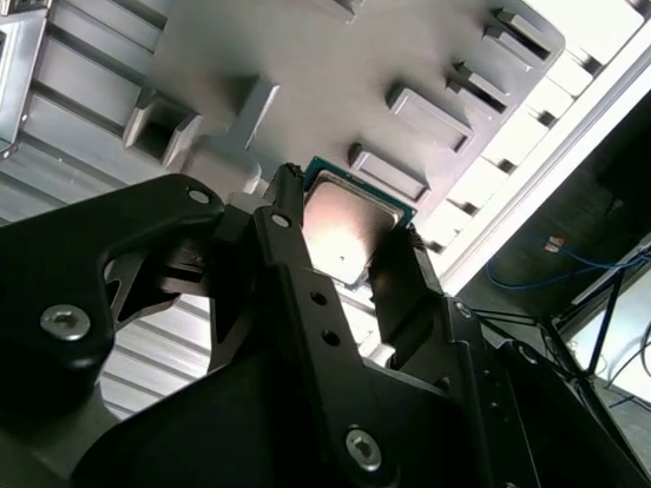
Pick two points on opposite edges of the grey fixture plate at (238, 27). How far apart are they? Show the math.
True size ≈ 21.7 cm
Opposite edges: (167, 25), (514, 110)
Size in the image = sqrt((514 - 167)^2 + (110 - 25)^2) = 357 px
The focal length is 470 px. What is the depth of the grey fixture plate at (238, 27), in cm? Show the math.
Depth = focal length * true size / size in the image = 470 * 21.7 / 357 = 28.6 cm
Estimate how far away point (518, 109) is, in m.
0.31
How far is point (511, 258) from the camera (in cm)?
137.5
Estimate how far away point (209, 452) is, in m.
0.06
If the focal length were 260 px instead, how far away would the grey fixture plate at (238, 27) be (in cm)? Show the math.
Depth = focal length * true size / size in the image = 260 * 21.7 / 357 = 15.8 cm
